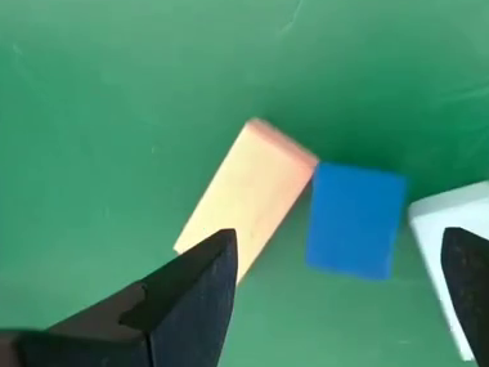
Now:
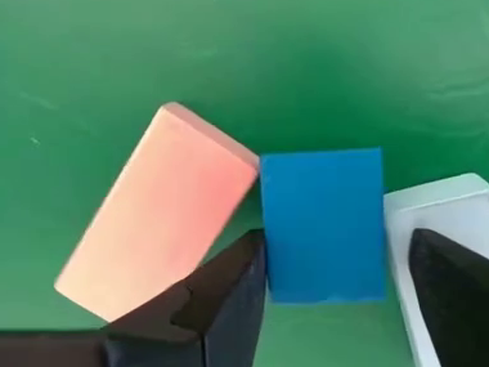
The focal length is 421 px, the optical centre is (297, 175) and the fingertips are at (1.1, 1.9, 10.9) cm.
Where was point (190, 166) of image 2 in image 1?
[263, 171]
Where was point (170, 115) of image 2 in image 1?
[251, 130]
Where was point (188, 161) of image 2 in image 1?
[262, 167]
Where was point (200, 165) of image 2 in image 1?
[270, 170]
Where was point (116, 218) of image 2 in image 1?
[213, 205]
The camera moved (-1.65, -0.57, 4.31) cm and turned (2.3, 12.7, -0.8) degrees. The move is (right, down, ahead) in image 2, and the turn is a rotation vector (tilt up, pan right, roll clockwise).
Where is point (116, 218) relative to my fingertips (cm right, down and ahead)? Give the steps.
Match in image 1: (213, 205)
Lens distortion: small
Corrected for the turn = (213, 205) rotated by (-2.3, -12.7, 0.8) degrees = (109, 223)
Parallax in x = 109 - 116 = -7 px, too small to triangulate
Depth by eye ≈ 10.2 cm
Right of the camera = (x - centre x) · depth / focal length = (116 - 297) · 10.2 / 421 = -4.4 cm
Down from the camera = (y - centre y) · depth / focal length = (218 - 175) · 10.2 / 421 = 1.0 cm
From the fingertips = (right, down, depth) - fingertips = (-4.4, 1.0, 10.2) - (1.1, 1.9, 10.9) = (-5.5, -0.9, -0.7) cm
Between the fingers? no
